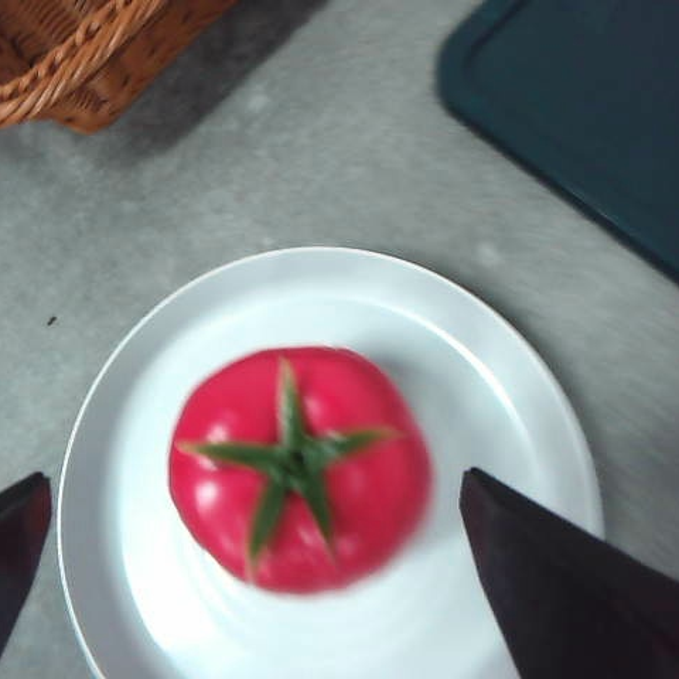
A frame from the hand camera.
Which side of the image centre is crowded by the basket at [7, 62], left or right? Left.
When adding a border on one side to centre the basket at [7, 62], which side gets the border, left or right? Left.
